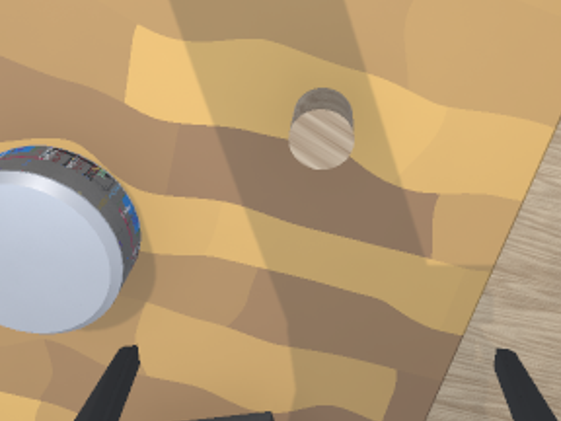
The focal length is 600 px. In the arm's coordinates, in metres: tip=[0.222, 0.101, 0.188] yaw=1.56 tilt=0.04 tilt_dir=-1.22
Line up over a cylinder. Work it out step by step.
Cylinder: at (322, 129)
Where the gripper would land: (326, 155)
Offset right in the picture: about -0.002 m
Offset up in the picture: about 0.012 m
Picture right, in the arm's axes = (cos(yaw), sin(yaw)) = (cos(1.56), sin(1.56)) = (0.011, 1.000)
Picture up, in the arm's axes = (-sin(yaw), cos(yaw)) = (-1.000, 0.011)
Move = offset right * picture right + offset up * picture up = -0.002 * (0.011, 1.000) + 0.012 * (-1.000, 0.011) = (-0.012, -0.002) m
Target = tip + move = (0.222, 0.101) + (-0.012, -0.002) = (0.210, 0.099) m
Length of the move = sqrt((-0.012)^2 + (-0.002)^2) = 0.012 m
Lined up before the move (within 0.02 m)? 0.012 < 0.02, so yes
